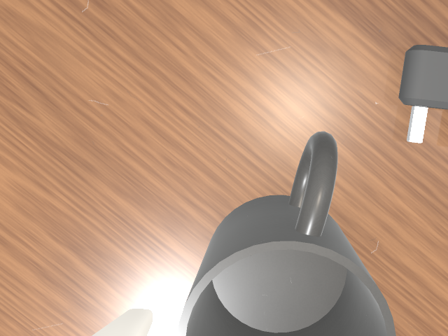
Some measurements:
The in-plane displacement between the gripper axis and the plug at (x=447, y=87) amounts to 2.4 in right and 1.9 in up.
Relative to the end effector, the mug at (x=286, y=275) falls on the left.
Moving straight along its axis, the tool tip reaches the level of the mug at (x=286, y=275) after 5.1 in.
The along-axis distance from the fingertips to the plug at (x=447, y=87) works out to 4.7 in.
